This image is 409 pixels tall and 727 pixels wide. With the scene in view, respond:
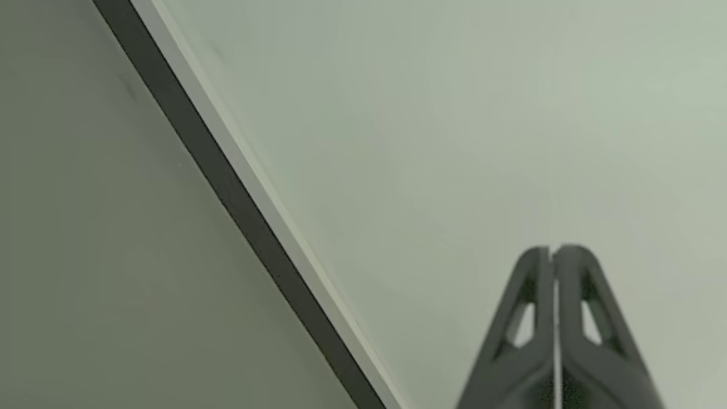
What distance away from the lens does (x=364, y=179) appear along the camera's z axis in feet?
2.483

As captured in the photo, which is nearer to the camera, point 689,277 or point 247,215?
point 689,277

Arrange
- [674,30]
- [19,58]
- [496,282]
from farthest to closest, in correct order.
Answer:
1. [496,282]
2. [19,58]
3. [674,30]

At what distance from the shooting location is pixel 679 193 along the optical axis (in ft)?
2.075

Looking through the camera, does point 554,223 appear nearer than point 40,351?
No

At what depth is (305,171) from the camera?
2.551ft

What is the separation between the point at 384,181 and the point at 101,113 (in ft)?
0.966

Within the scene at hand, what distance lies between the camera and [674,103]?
58.7cm

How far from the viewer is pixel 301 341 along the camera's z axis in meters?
0.900

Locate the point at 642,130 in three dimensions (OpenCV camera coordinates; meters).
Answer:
(0.292, -0.081, 0.612)

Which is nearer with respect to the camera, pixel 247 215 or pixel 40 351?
pixel 40 351

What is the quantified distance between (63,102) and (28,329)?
22.2cm

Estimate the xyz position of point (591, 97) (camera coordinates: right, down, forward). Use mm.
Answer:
(235, -114, 615)

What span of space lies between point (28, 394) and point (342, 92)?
0.394m

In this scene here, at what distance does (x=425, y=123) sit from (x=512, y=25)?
14.8 centimetres

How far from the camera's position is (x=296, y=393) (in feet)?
2.833

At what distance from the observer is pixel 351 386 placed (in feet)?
3.086

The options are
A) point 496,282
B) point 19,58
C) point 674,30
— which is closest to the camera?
point 674,30

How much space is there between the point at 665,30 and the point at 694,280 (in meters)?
0.314

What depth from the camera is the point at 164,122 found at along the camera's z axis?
788 mm

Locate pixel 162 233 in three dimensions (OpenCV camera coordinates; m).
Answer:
(-0.210, 0.032, 0.749)

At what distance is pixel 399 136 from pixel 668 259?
35.2 cm

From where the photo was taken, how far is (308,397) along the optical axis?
0.882 metres
